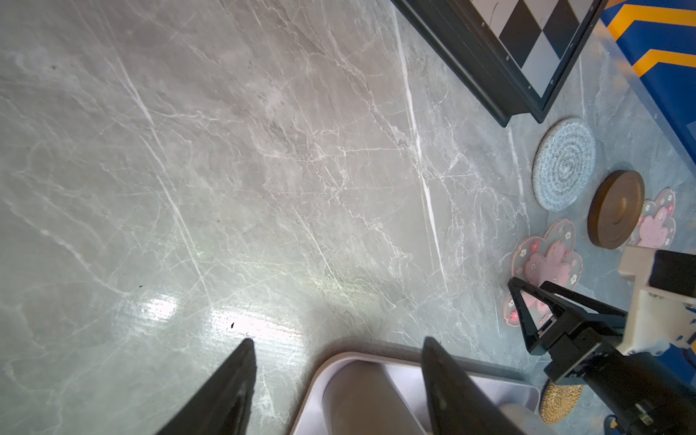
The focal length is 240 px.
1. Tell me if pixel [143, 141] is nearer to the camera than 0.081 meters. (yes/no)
No.
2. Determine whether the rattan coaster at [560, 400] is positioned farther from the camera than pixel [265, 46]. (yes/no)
Yes.
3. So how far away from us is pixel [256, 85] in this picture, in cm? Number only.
17.8
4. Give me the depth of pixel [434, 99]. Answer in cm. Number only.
22.8
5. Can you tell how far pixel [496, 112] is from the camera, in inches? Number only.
9.9
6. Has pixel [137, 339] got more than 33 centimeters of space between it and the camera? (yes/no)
No.
